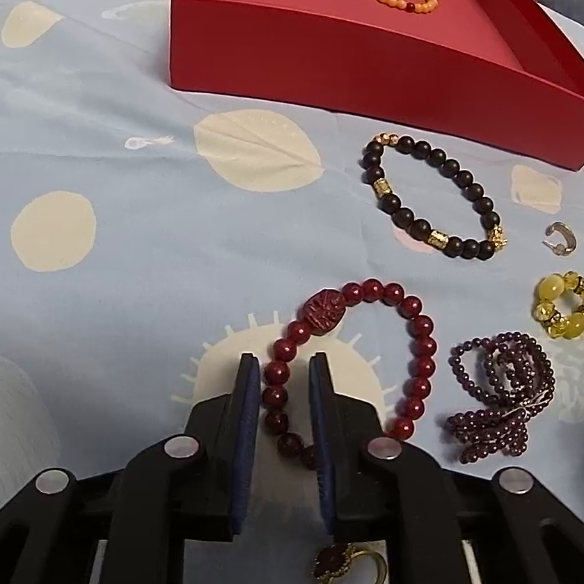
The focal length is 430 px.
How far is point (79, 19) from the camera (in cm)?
21.0
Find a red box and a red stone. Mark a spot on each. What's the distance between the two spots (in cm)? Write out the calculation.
Red box: pixel (485, 69), depth ≈ 16.3 cm
Red stone: pixel (323, 312), depth ≈ 13.6 cm
Gap in the image plane ≈ 12.6 cm
Depth gap = 16.3 - 13.6 = 2.7 cm
Distance = √(gap in the image plane² + depth gap²) = √(12.6² + 2.7²) = 12.9 cm
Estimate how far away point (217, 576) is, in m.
0.092
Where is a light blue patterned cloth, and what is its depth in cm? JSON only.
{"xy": [17, 249], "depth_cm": 13.1}
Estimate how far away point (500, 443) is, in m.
0.121
